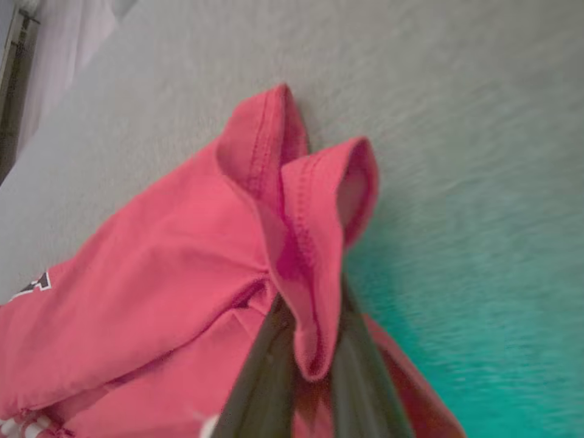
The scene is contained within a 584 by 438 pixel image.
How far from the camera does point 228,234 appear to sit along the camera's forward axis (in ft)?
0.391

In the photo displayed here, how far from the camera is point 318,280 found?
8.9 centimetres

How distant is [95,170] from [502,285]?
0.259m

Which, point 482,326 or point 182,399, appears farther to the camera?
point 182,399

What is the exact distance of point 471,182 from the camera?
0.091m

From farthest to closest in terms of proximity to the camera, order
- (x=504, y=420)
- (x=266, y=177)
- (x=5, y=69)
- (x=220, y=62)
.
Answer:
(x=5, y=69) > (x=220, y=62) > (x=266, y=177) > (x=504, y=420)

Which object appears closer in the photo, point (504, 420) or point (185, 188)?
point (504, 420)

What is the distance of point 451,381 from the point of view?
84 mm

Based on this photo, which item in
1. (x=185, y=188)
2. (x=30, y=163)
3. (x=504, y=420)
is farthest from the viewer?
(x=30, y=163)

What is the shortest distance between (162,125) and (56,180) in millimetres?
162

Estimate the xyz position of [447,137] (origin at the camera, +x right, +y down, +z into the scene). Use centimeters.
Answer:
(5.1, -2.7, 9.7)

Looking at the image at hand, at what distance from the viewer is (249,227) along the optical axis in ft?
0.374

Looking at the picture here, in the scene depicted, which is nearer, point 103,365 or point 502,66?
point 502,66

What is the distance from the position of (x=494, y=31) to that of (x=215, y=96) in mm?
126

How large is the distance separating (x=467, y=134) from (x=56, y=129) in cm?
37.9

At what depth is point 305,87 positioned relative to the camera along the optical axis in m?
0.132

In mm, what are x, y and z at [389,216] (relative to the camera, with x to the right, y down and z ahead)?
(34, -1, 103)

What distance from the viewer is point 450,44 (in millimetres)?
102

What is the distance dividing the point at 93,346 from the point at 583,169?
21.7 centimetres

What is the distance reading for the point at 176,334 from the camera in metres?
0.130

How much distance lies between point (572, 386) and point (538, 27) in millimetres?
105

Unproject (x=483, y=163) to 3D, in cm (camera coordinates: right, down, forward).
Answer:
(5.9, -1.7, 9.0)

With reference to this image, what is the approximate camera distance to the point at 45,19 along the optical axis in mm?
2303
